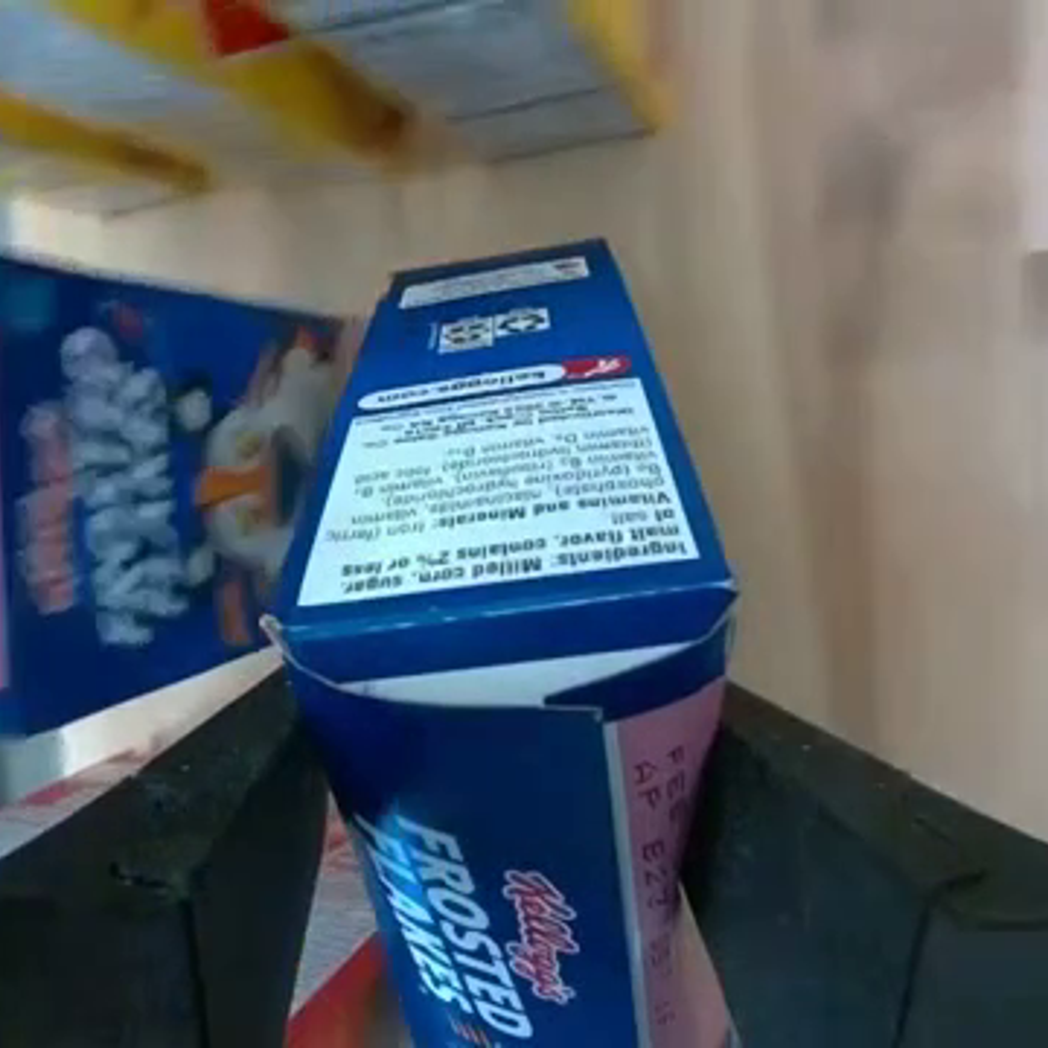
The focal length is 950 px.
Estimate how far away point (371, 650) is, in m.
0.08
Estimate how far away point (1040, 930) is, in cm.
4.9
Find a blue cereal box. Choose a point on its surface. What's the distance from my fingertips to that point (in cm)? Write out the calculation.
Where the fingertips would meet: pixel (494, 698), depth ≈ 11.0 cm
Blue cereal box: pixel (505, 601), depth ≈ 7.8 cm
Forward = object depth − fingertip depth = 7.8 − 11.0 = -3.2 cm
Right of the fingertips ≈ -0.2 cm
Down from the fingertips ≈ -1.3 cm
Straight-line distance = √(forward² + right² + down²) = √((-3.2)² + (-0.2)² + (-1.3)²) = 3.5 cm
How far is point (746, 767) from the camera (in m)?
0.08
